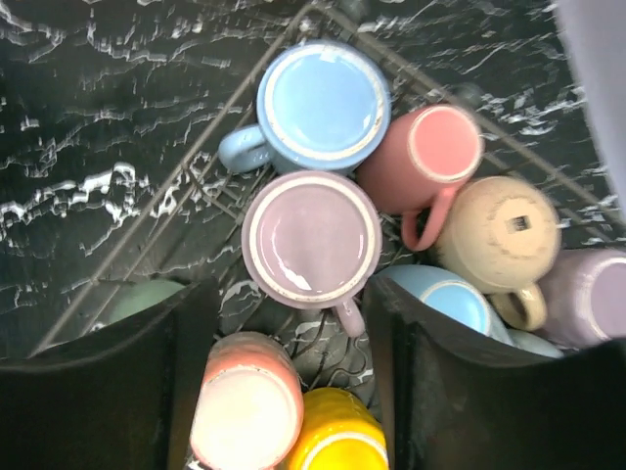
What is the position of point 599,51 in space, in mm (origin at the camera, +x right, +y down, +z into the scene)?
(313, -205, 418)

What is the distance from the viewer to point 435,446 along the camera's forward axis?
0.09 meters

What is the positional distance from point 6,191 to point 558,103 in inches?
22.40

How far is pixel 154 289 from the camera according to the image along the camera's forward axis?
309mm

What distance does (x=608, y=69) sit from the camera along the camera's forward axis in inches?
16.24

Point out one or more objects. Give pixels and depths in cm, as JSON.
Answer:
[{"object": "mauve cup", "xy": [311, 238], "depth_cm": 27.9}]

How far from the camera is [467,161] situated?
27.8cm

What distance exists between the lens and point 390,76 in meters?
0.40

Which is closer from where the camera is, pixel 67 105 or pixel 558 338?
pixel 558 338

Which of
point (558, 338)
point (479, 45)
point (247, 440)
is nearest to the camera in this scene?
point (247, 440)

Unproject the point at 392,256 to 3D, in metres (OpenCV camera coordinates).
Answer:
(0.078, 0.017, 0.381)

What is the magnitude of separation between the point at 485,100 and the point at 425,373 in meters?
0.40

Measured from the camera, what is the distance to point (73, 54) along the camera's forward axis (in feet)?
1.21

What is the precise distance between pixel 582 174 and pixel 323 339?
1.090 feet

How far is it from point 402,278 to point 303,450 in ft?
0.47

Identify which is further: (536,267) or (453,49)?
(453,49)

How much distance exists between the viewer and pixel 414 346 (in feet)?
0.35

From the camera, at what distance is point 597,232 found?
410 millimetres
